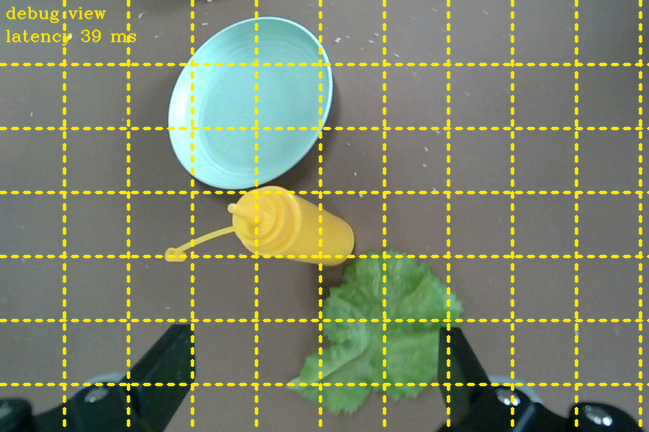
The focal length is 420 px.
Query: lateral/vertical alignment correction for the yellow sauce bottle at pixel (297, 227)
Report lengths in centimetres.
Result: left 2.1 / up 1.8
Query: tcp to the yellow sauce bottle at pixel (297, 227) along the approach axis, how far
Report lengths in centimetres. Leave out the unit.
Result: 11.3
